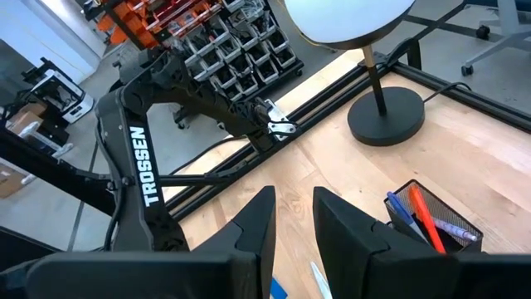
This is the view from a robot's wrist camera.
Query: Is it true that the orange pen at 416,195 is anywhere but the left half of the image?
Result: yes
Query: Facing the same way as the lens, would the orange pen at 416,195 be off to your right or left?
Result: right
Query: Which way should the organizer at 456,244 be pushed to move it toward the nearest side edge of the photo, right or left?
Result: right
